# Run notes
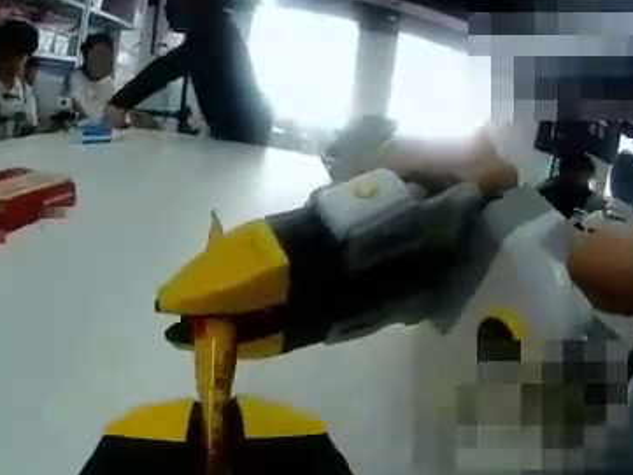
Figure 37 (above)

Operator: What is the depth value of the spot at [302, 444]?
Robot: 8.6 centimetres
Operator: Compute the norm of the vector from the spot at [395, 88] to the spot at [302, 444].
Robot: 519.1 centimetres
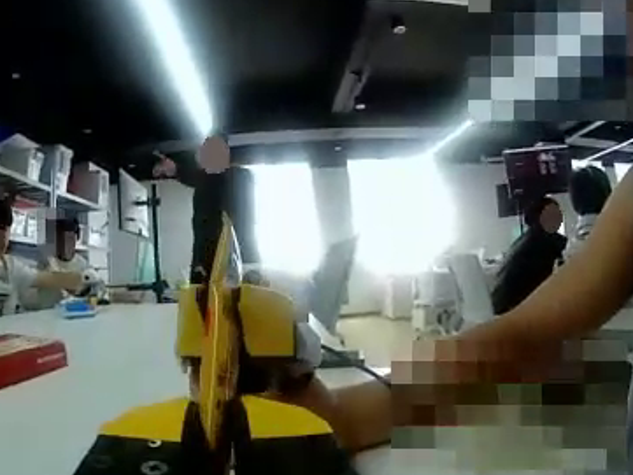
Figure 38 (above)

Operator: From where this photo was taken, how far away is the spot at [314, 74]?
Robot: 352.1 centimetres
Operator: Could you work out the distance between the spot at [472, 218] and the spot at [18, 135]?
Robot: 564.1 centimetres
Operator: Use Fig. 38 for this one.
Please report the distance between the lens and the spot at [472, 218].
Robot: 496.6 centimetres
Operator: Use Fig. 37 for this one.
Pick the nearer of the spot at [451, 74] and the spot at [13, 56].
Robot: the spot at [13, 56]
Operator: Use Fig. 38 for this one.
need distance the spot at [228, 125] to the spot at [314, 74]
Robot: 144.0 centimetres
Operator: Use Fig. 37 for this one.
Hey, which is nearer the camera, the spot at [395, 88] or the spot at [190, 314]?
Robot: the spot at [190, 314]
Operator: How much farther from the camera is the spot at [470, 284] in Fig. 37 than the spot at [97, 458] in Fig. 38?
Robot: 9.4 centimetres
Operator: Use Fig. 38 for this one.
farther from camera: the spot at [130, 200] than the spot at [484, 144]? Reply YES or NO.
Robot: NO
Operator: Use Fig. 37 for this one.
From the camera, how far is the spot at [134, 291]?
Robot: 35.1 centimetres
